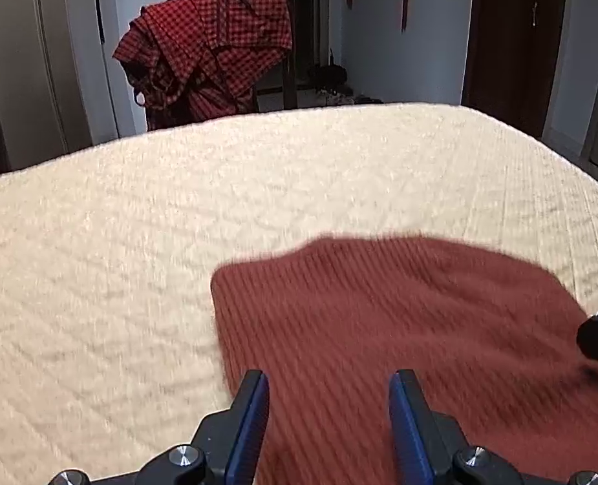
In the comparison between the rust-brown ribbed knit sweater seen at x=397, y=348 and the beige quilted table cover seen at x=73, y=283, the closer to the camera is the rust-brown ribbed knit sweater.
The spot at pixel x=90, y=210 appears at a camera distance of 347 mm.
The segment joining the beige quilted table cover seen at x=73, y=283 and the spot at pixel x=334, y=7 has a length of 3129 mm.
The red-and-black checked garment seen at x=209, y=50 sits 885 mm from the camera.
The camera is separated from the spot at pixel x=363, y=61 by 2658 mm.
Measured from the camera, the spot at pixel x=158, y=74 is 874 mm away.
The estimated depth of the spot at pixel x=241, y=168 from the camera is 392 mm.
